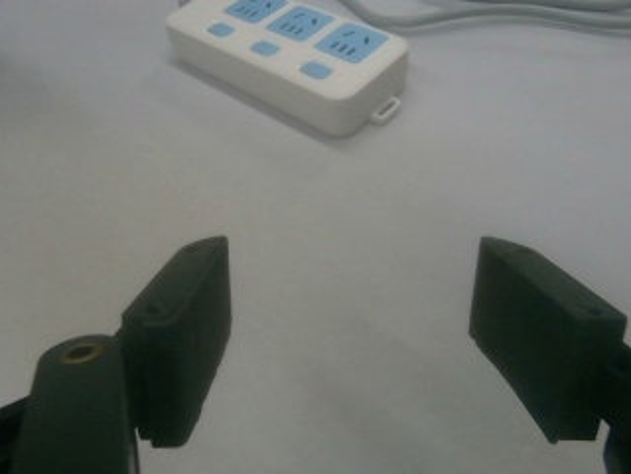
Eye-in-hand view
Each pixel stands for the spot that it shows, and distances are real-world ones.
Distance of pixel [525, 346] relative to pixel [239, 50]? Approximately 0.246 metres.
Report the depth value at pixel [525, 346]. 0.081 metres from the camera.
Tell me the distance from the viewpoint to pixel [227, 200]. I'd estimate 0.233 metres.
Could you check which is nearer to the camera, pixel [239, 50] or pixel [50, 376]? Pixel [50, 376] is closest.
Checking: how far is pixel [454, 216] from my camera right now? Close to 0.215 metres.
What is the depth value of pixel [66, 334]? Depth: 0.194 metres.
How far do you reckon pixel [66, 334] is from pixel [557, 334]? Approximately 0.199 metres.
